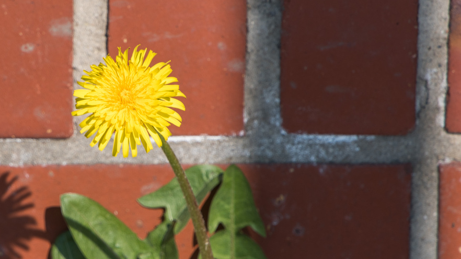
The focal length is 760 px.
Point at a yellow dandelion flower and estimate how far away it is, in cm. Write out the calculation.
Position in the image: (128, 102)
Opposite edges: (81, 121), (176, 83)
Size in pixels = √((176 − 81)² + (121 − 83)²) = 102 px
True size ≈ 4.1 cm
Depth = focal length × true size ÷ size in pixels = 760 × 4.1 ÷ 102 = 30.5 cm
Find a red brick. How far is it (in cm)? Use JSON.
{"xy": [285, 195], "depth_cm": 38.2}
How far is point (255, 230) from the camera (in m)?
0.376
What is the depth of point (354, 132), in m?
0.378
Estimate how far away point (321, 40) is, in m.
0.372
